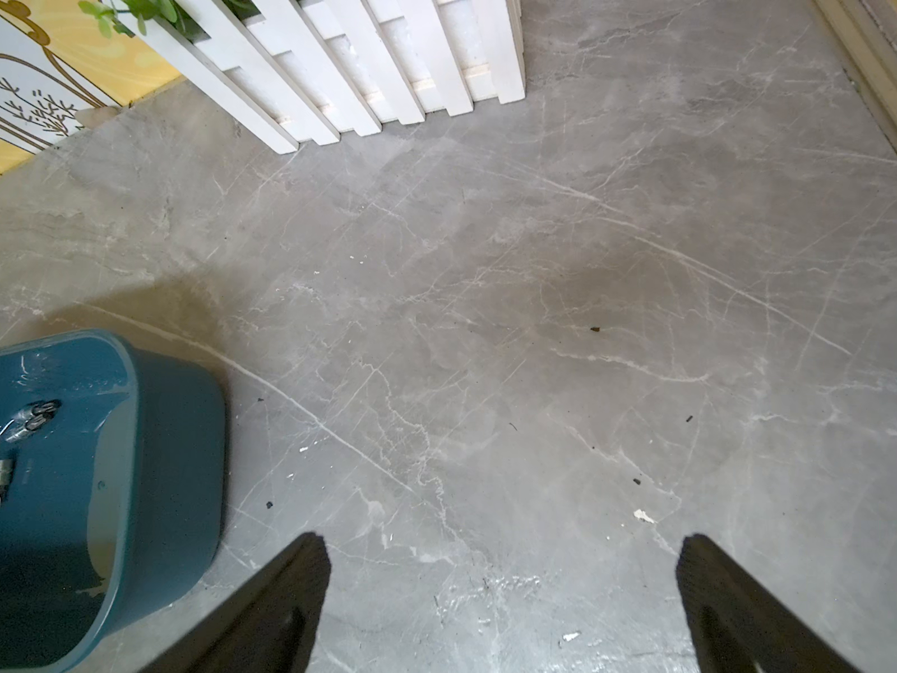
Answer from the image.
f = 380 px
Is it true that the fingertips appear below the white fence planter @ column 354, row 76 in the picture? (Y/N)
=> Y.
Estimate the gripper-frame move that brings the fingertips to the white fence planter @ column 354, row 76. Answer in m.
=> 0.096 metres left, 0.120 metres up and 0.232 metres forward.
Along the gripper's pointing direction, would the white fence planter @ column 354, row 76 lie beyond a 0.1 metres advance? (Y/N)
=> Y.
